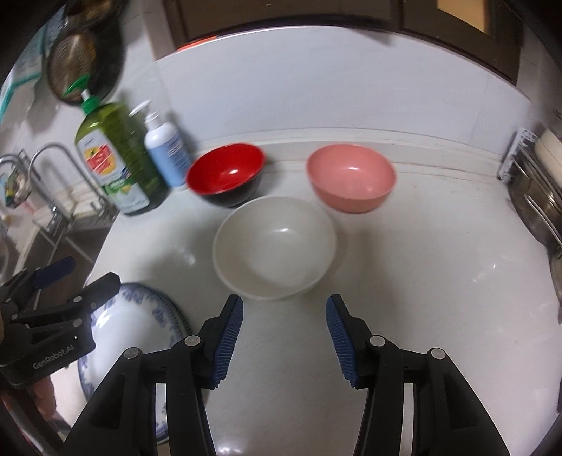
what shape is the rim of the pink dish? round, like a circle
What's the z-distance of the white counter at pixel column 403, row 281 from the camera? Answer in cm. Digits only. 22.2
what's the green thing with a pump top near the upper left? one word bottle
Does the white bowl at pixel column 276, row 246 lie farther from the camera than the surface at column 300, row 376? yes
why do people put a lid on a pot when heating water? it keeps the heat in so the water boils faster.
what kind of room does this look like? a kitchen
